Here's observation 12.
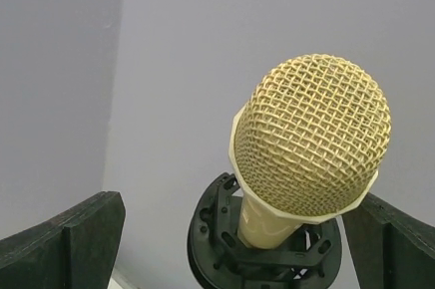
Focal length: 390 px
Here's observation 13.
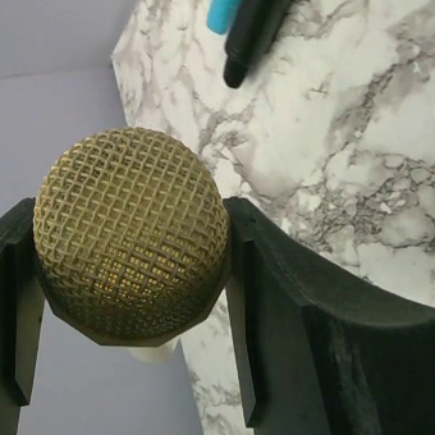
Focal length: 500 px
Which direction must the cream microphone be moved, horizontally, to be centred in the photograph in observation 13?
right
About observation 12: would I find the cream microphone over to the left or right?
right
